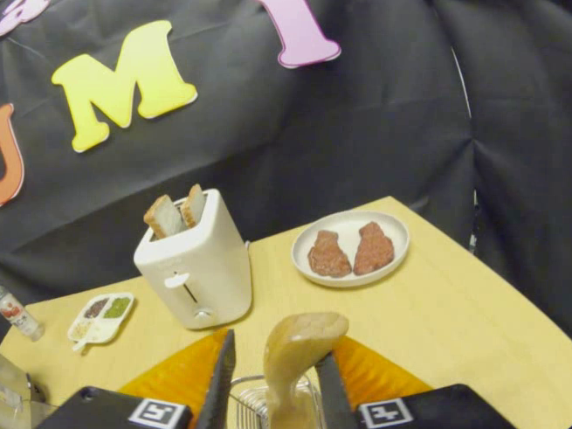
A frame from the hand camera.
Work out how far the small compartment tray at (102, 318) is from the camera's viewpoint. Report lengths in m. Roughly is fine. 0.43 m
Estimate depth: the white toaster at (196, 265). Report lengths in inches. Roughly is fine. 13 in
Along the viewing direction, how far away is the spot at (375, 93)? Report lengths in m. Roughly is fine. 0.64 m
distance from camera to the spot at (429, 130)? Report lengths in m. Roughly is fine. 0.70 m
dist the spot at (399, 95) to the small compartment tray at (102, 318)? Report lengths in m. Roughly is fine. 0.93 m
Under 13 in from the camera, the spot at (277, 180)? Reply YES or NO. NO
